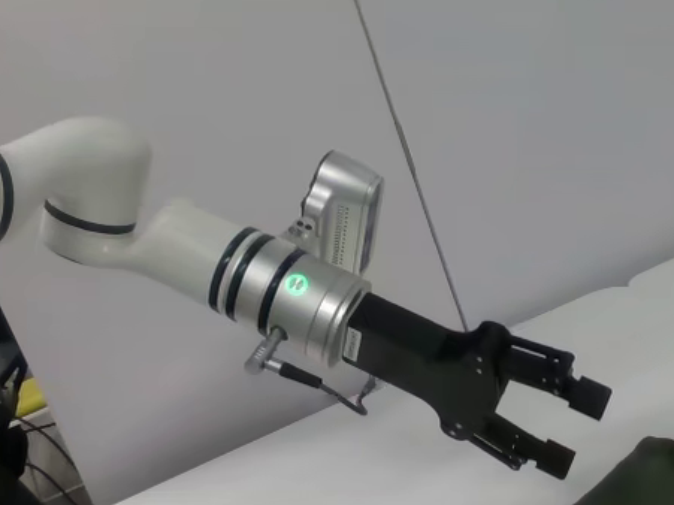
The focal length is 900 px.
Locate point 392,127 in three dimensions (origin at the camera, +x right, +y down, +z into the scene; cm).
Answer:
(5.2, -11.8, 85.5)

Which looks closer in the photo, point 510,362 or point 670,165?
point 510,362

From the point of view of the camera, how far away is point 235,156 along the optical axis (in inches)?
32.63

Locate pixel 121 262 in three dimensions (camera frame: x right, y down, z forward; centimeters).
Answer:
(-13.6, 0.6, 57.6)

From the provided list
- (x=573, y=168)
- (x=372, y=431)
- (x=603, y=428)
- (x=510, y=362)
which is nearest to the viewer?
(x=510, y=362)

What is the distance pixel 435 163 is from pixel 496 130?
0.224 feet

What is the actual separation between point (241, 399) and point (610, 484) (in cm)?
42.1

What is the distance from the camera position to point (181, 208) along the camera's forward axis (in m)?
0.58

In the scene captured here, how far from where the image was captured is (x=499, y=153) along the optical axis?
34.77 inches

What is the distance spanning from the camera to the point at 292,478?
2.412ft

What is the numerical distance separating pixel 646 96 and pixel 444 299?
28.3cm

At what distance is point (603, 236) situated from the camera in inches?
36.29

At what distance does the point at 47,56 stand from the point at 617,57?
1.742 ft

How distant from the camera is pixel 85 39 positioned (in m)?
0.78

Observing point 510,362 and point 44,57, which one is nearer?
point 510,362

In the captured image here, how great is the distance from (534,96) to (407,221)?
0.17 m

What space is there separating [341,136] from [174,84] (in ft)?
0.52

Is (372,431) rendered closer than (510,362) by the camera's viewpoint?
No

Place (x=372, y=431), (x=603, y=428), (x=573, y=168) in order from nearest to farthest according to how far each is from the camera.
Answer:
(x=603, y=428)
(x=372, y=431)
(x=573, y=168)

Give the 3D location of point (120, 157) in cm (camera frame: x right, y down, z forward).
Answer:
(-13.1, -5.8, 55.5)

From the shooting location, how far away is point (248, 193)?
2.750ft

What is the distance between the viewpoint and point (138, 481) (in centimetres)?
86.1

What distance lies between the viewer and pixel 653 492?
0.51 m
